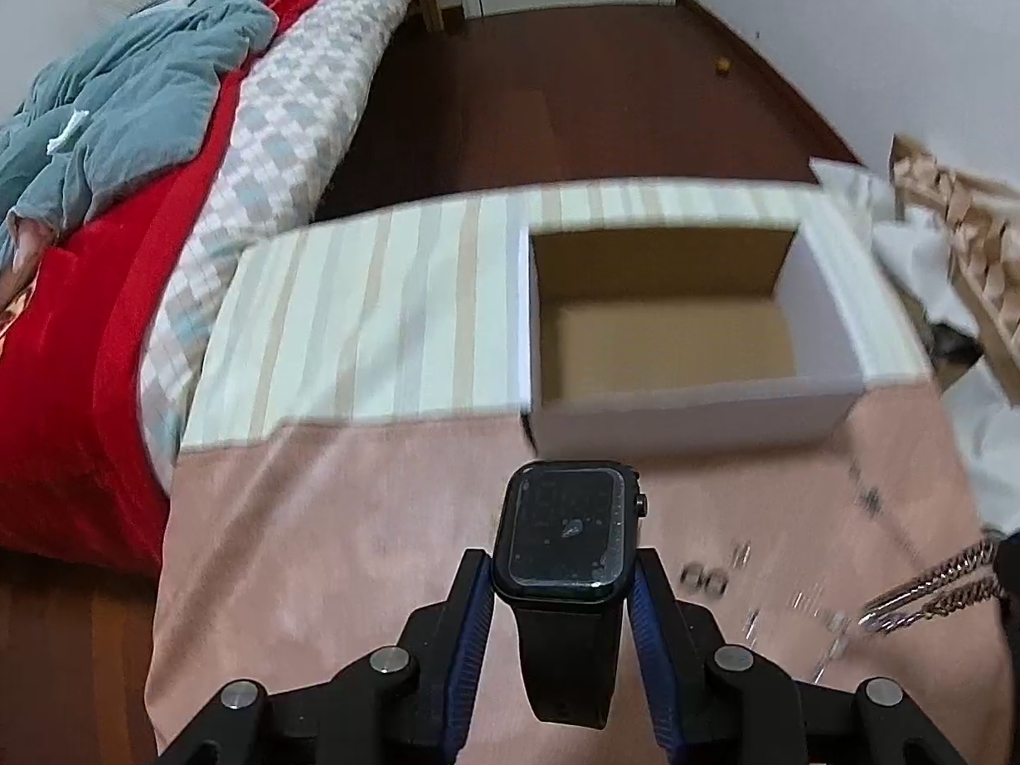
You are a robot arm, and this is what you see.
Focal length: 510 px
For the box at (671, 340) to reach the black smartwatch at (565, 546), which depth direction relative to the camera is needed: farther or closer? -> closer
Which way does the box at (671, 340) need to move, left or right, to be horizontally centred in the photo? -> left
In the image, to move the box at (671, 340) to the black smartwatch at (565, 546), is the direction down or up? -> down
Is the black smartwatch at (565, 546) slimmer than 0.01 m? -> no
